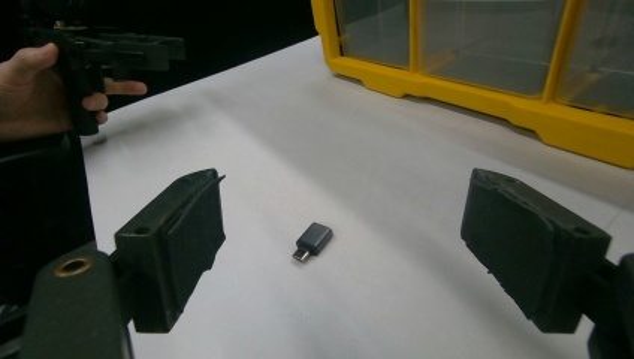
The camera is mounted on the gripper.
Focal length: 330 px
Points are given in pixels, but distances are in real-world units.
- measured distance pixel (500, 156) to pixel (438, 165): 4.3 centimeters.
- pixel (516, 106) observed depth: 23.3 centimeters.
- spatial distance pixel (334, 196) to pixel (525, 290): 15.5 centimeters.
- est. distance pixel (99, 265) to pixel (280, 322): 11.3 centimeters.
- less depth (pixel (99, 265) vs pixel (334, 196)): Pixel (99, 265).
